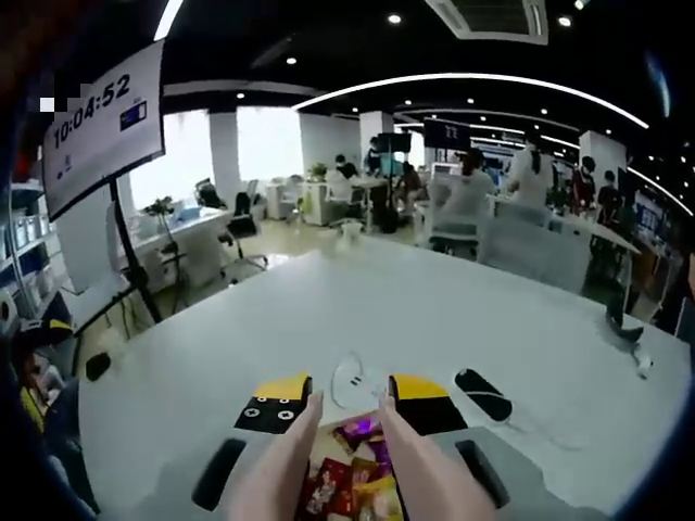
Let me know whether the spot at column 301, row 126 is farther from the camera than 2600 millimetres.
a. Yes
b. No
a

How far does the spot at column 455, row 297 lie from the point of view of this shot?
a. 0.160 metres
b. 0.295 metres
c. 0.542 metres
c

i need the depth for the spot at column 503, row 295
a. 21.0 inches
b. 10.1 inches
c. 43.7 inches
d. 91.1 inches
a

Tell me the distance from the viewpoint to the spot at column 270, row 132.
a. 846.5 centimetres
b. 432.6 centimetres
b

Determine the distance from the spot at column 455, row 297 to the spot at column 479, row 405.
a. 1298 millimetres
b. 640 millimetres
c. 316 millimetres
c

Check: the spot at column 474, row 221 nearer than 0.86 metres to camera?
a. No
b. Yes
a

